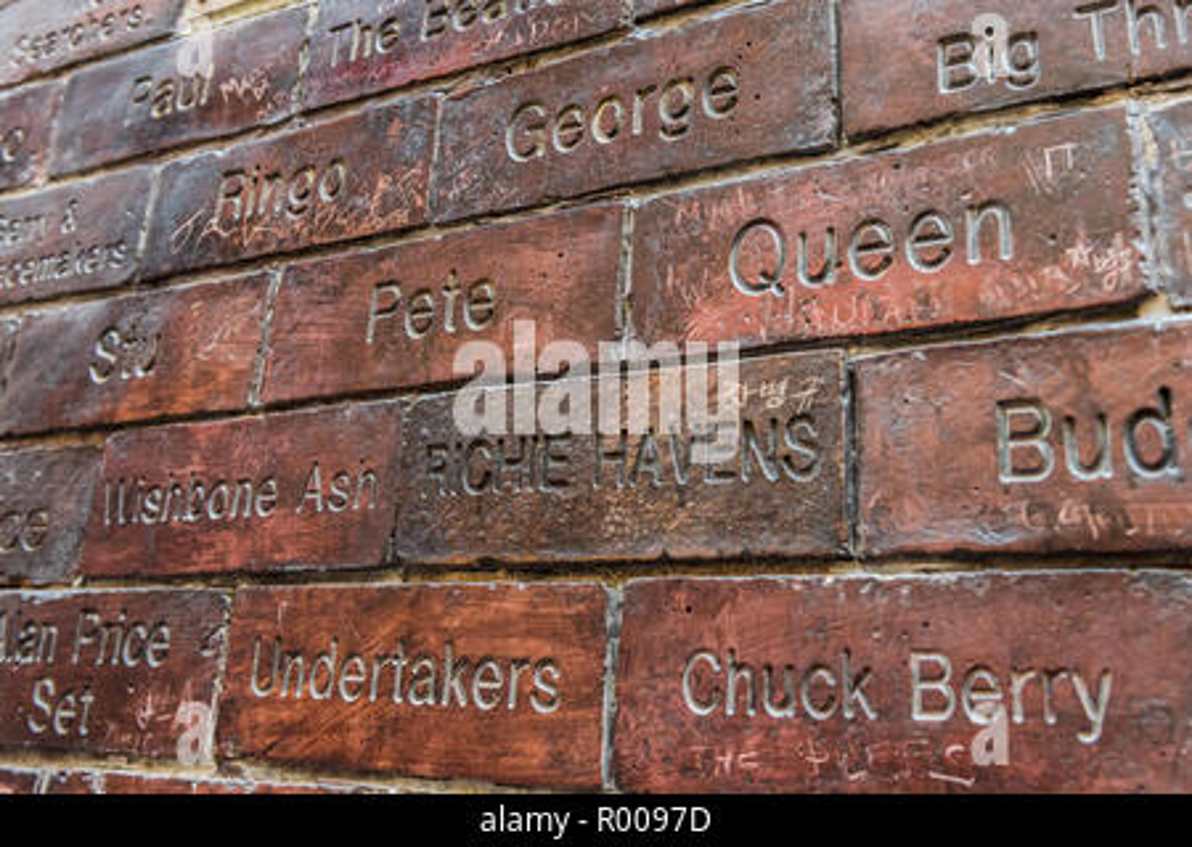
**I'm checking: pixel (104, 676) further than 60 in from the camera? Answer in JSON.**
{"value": false}

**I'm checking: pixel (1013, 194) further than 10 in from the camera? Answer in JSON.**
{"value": true}

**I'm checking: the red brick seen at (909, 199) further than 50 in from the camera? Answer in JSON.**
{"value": false}

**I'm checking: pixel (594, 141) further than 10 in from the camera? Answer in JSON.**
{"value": true}

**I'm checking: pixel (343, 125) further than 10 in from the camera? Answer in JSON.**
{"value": true}

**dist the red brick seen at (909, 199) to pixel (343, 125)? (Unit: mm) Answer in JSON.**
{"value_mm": 283}

